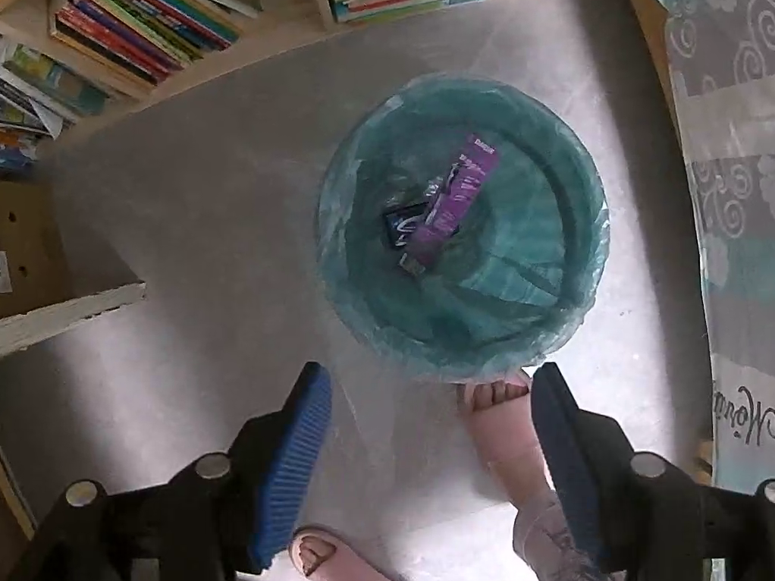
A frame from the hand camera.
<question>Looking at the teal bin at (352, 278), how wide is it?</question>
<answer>244 mm</answer>
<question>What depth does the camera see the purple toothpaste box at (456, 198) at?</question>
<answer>524 mm</answer>
